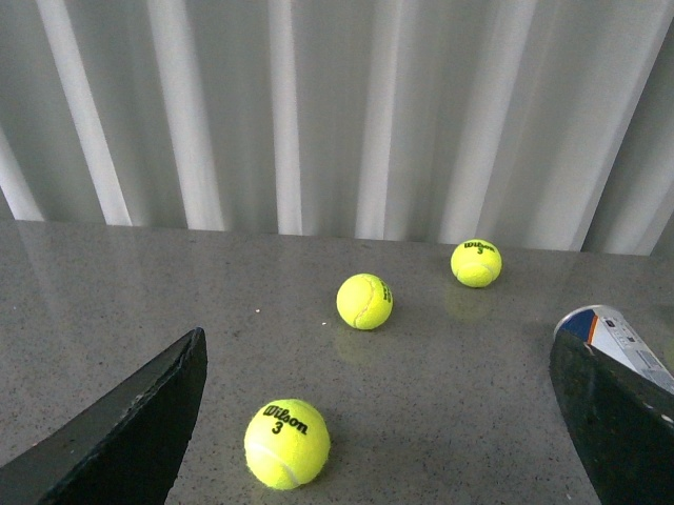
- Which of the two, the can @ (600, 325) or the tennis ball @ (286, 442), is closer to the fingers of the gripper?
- The tennis ball
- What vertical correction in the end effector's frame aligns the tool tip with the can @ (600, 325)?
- 17.2 cm down
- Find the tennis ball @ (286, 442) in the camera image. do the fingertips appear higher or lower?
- Higher
